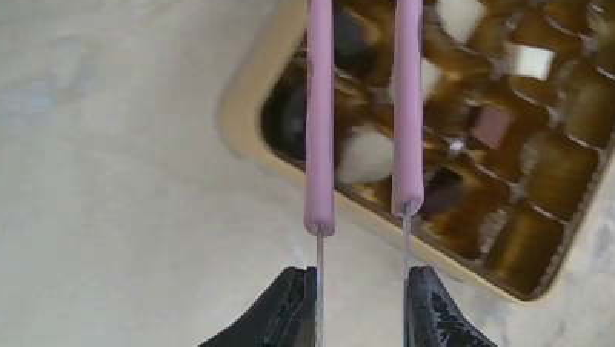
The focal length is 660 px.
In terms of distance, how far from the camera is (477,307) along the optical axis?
375mm

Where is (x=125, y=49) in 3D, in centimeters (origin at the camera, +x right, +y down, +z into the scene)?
(-7.7, -5.3, 29.8)

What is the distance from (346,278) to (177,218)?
92 mm

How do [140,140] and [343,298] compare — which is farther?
[343,298]

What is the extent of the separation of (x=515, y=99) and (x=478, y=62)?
1.08 inches

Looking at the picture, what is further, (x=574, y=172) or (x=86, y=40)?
(x=574, y=172)

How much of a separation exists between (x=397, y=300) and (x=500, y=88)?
127 millimetres

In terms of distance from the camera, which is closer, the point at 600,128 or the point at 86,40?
the point at 86,40

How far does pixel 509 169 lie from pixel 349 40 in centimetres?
9.9

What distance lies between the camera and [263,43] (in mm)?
302

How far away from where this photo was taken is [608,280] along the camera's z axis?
411mm

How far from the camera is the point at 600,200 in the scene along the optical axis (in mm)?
403

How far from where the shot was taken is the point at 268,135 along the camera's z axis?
0.268 meters

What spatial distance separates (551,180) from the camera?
0.331 meters

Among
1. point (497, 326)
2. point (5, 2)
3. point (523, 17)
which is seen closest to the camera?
point (5, 2)

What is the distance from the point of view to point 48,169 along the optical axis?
29.2 cm

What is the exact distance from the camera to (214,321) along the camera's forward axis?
1.056 ft

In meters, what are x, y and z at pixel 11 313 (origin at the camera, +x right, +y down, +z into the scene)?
(-0.121, 0.058, 0.292)

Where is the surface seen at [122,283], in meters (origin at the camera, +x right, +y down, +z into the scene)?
(-0.080, 0.049, 0.306)

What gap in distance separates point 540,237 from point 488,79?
88 millimetres

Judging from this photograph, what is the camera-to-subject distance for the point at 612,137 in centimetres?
33.3

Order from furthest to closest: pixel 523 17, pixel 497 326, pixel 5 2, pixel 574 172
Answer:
pixel 497 326, pixel 574 172, pixel 523 17, pixel 5 2

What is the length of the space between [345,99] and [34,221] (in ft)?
0.461
